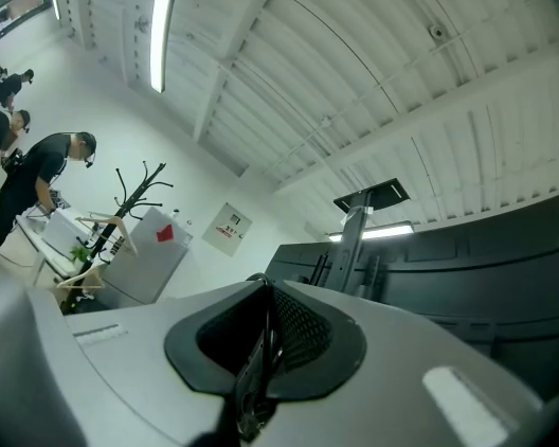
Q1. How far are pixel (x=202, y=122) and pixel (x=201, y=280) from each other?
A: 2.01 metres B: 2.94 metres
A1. A

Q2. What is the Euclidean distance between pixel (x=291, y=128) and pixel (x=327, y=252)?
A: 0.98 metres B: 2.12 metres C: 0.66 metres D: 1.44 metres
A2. D

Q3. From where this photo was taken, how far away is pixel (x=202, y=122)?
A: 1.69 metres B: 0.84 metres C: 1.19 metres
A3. A

